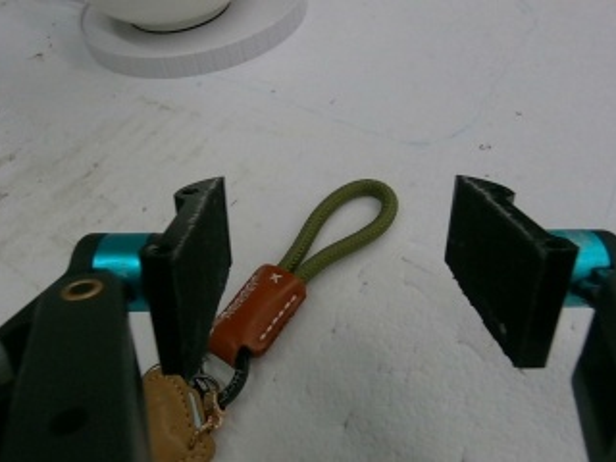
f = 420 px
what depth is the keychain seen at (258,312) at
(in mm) approximately 152 mm
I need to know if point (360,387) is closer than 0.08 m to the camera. no
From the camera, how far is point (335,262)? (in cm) approximately 17.5 cm
